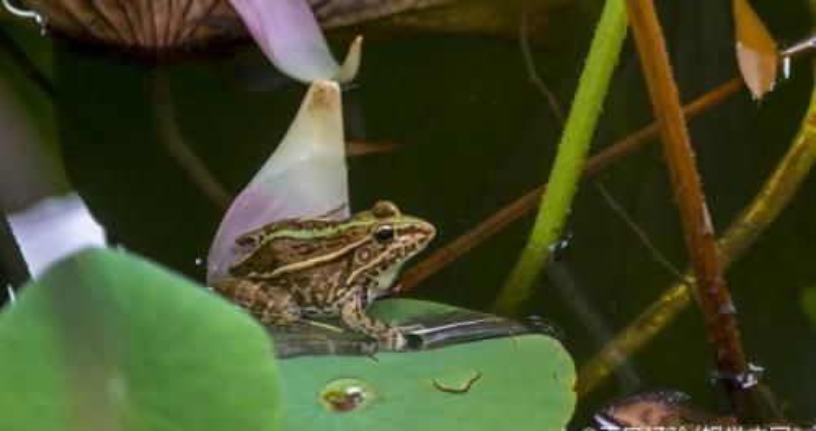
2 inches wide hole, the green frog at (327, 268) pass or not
Yes

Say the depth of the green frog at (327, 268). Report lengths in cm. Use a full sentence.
The distance between the lens and the green frog at (327, 268) is 55 centimetres.

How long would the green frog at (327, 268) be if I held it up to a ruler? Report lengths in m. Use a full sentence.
The overall length of the green frog at (327, 268) works out to 0.07 metres.

